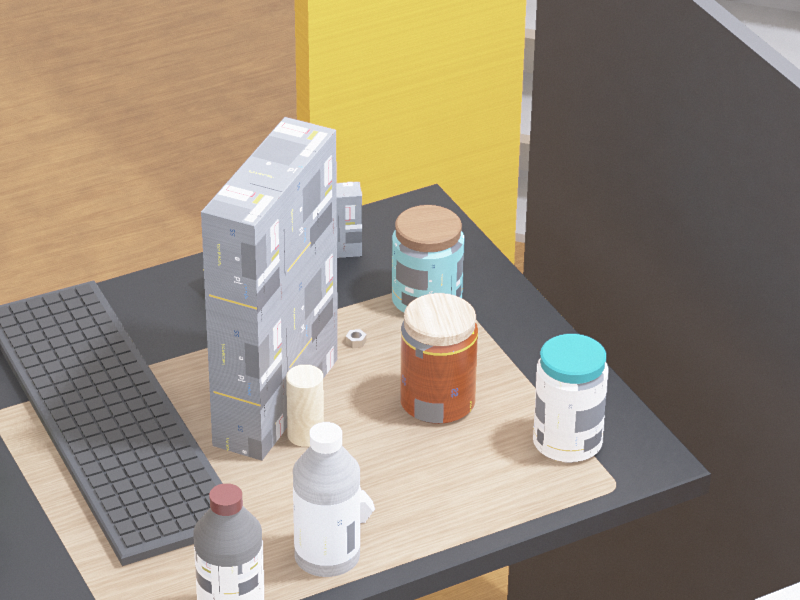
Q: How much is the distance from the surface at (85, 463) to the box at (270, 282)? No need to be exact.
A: approx. 27 cm
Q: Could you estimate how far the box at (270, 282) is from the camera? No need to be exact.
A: approx. 239 cm
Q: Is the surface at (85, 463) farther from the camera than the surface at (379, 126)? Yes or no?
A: no
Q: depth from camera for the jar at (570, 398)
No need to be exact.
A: approx. 244 cm
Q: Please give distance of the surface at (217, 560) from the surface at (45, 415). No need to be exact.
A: approx. 37 cm
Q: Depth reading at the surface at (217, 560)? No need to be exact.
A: approx. 223 cm
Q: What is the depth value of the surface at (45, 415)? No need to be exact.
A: approx. 253 cm
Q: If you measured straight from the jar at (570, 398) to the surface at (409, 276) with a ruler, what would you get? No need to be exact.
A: approx. 29 cm
